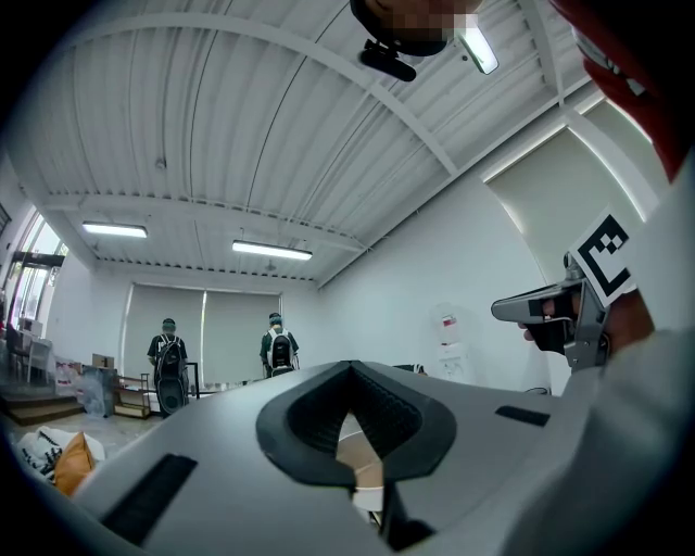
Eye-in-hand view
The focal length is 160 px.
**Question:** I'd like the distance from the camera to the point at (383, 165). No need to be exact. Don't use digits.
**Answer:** one hundred sixty-nine centimetres

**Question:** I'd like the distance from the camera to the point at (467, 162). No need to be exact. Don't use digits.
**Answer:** one hundred forty-seven centimetres

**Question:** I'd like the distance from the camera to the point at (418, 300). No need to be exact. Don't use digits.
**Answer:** two hundred twenty centimetres

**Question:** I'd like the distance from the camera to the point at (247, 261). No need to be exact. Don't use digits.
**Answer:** two hundred ninety-six centimetres

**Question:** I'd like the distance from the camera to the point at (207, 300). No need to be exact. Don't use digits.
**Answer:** two hundred eighty-nine centimetres

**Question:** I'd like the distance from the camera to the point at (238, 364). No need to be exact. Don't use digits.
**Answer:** two hundred eighty-one centimetres

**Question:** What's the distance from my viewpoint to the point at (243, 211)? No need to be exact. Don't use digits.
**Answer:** one hundred ninety centimetres

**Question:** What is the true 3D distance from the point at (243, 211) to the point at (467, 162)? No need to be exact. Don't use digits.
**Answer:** two hundred ninety-one centimetres

